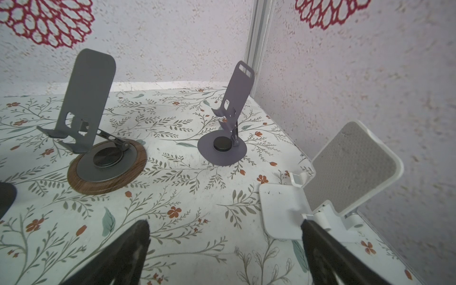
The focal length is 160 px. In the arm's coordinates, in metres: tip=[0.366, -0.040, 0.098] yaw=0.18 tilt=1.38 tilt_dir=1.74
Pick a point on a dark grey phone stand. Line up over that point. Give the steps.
Dark grey phone stand: pixel (222, 147)
Spot straight below the gripper: (218, 276)
Gap right in the image ≈ 0.002 m
Gap up in the image ≈ 0.160 m
Image right, in the arm's axes = (cos(yaw), sin(yaw)) = (cos(0.18), sin(0.18)) = (0.984, 0.179)
Image up, in the arm's axes = (-sin(yaw), cos(yaw)) = (-0.179, 0.984)
Move = gap right × image right + gap up × image up = 0.002 × (0.984, 0.179) + 0.160 × (-0.179, 0.984) = (-0.027, 0.158) m
New position = tip + move = (0.366, -0.040) + (-0.027, 0.158) = (0.339, 0.118) m
Distance to move = √((-0.027)² + 0.158²) = 0.160 m
Already lined up (within 0.02 m)? 0.160 ≥ 0.02, so no
